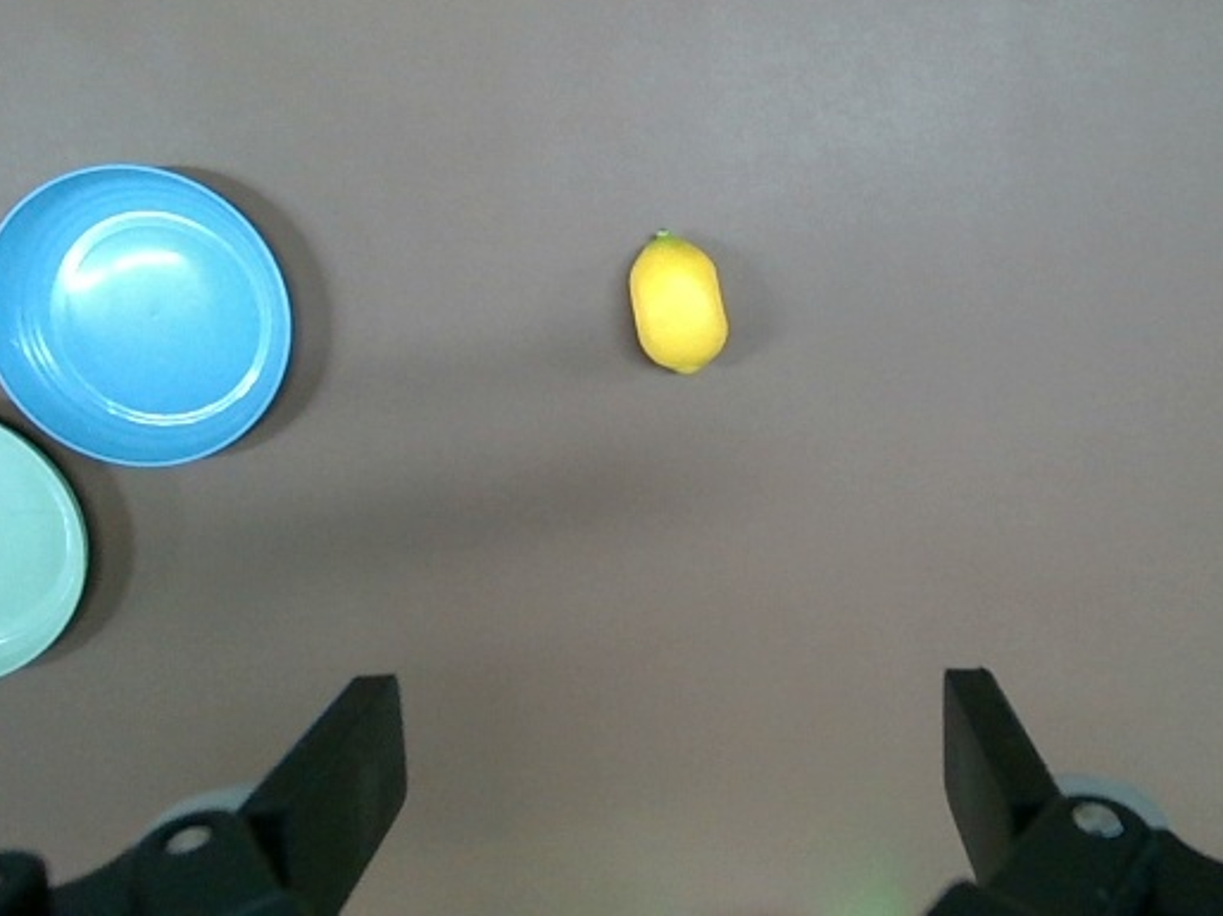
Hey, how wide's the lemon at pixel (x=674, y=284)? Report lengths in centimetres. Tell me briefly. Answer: Probably around 5.6 cm.
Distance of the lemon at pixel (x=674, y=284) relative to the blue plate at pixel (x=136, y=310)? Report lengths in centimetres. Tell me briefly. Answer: Roughly 36.6 cm in a straight line.
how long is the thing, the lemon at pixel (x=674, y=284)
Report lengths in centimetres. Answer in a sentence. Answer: I'd put the lemon at pixel (x=674, y=284) at 9.1 cm.
